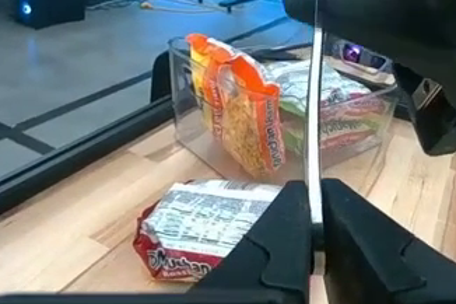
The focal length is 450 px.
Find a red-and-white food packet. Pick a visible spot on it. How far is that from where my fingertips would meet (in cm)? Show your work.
Where the fingertips would meet: pixel (319, 201), depth ≈ 11.0 cm
Red-and-white food packet: pixel (197, 222), depth ≈ 31.2 cm
Forward = object depth - fingertip depth = 31.2 - 11.0 = 20.2 cm
Right of the fingertips ≈ -6.5 cm
Down from the fingertips ≈ 4.9 cm
Total distance = √(forward² + right² + down²) = √(20.2² + (-6.5)² + 4.9²) = 21.8 cm
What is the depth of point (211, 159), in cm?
45.5
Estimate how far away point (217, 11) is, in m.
4.231
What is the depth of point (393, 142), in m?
0.569
